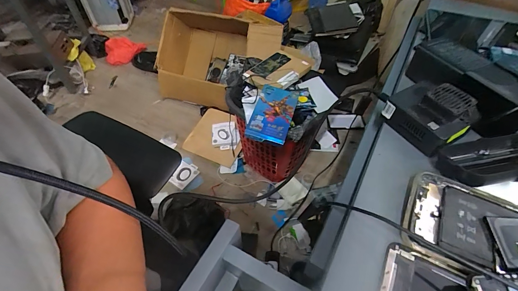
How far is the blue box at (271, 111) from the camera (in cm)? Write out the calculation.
Opposite edges: (280, 88), (262, 141)
Physical size: about 17.0 cm
Size in the image = sqrt((280 - 262)^2 + (141 - 88)^2) = 56 px
Focal length: about 280 px
Depth = focal length * physical size / size in the image = 280 * 17.0 / 56 = 85.0 cm
